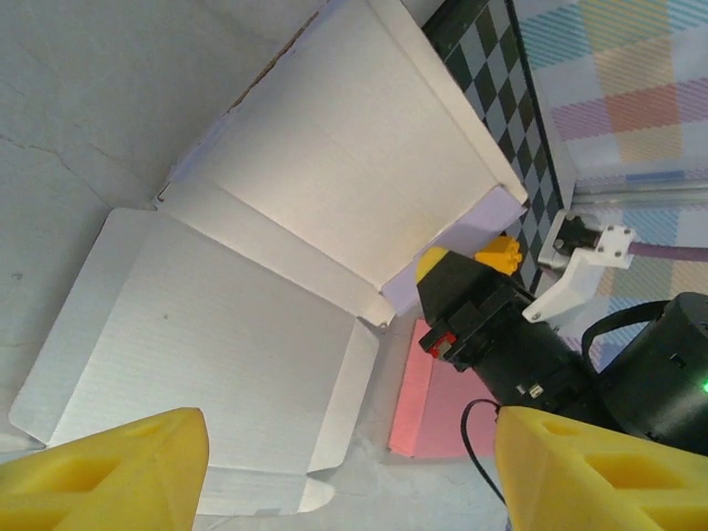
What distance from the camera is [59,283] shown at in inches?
8.25

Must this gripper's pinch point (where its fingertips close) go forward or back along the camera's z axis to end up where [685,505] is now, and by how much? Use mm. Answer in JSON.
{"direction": "back", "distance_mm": 35}

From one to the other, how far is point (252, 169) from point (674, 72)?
2.077 feet

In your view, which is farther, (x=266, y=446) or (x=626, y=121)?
(x=626, y=121)

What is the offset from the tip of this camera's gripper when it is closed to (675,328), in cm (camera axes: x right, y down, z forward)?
(14.2, -0.9, 9.5)

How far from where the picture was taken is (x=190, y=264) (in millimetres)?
260

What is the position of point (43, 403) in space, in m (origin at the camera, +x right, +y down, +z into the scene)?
(-0.147, 0.066, 0.207)

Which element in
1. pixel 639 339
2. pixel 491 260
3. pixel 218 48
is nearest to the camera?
pixel 639 339

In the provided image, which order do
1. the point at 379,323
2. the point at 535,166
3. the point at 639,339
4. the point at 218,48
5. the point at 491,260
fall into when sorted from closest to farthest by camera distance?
the point at 639,339 → the point at 218,48 → the point at 379,323 → the point at 491,260 → the point at 535,166

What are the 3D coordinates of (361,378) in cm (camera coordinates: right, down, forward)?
(1.2, 9.9, 38.5)

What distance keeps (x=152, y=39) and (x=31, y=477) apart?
9.45 inches

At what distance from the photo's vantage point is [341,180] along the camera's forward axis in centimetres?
27.9

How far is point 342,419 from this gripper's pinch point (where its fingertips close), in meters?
0.292

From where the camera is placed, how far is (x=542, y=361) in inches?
9.80

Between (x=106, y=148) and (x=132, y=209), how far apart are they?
3.3 centimetres

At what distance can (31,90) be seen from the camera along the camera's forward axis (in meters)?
0.198

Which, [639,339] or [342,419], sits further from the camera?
[342,419]

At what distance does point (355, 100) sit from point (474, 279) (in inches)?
5.45

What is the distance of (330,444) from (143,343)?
186mm

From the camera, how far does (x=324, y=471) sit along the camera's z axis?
0.357 metres

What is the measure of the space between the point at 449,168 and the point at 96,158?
20.6 cm

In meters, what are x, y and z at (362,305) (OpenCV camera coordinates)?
(0.012, 0.033, 0.372)

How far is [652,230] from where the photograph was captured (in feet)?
2.597

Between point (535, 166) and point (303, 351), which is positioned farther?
point (535, 166)

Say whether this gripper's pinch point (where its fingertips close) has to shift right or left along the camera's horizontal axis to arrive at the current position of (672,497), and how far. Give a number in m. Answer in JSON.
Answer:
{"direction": "right", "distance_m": 0.043}

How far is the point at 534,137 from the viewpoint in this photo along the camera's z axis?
553 mm

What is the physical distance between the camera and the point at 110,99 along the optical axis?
0.222 metres
